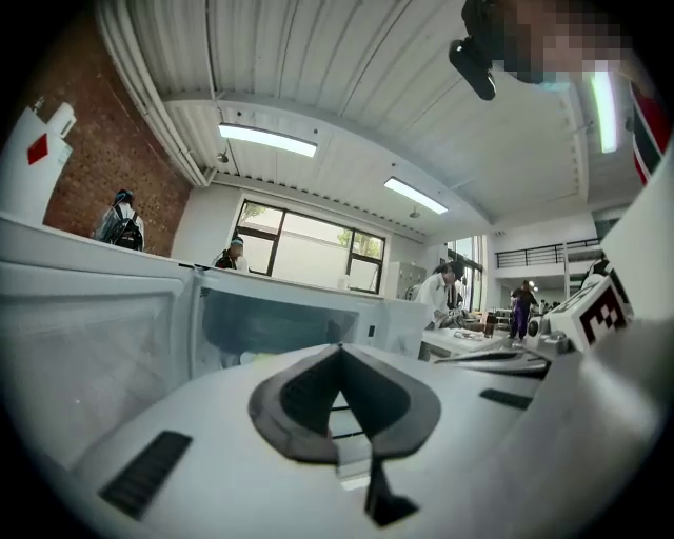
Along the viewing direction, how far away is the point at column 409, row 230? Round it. Somewhere near 392 centimeters.
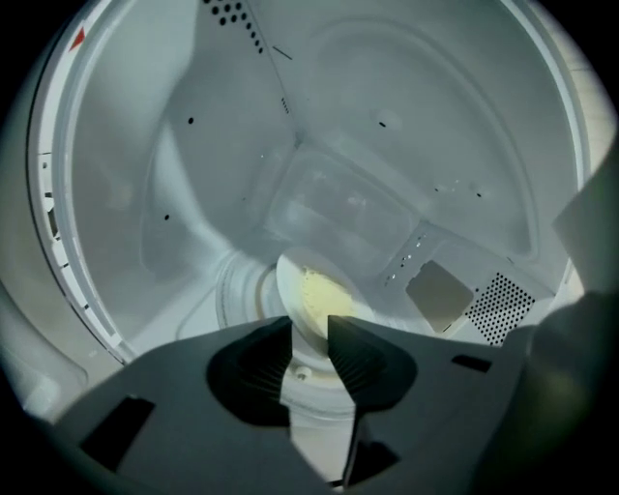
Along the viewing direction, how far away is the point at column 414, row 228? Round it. Somewhere near 31 centimeters.
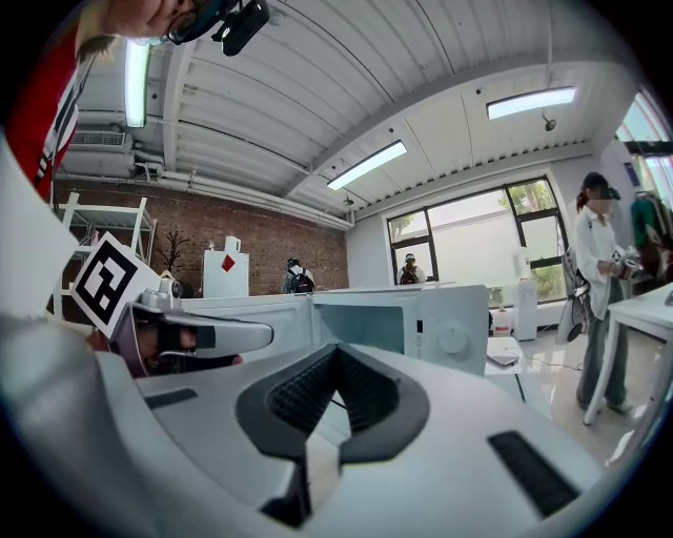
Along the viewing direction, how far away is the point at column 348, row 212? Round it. Somewhere near 376 centimeters.
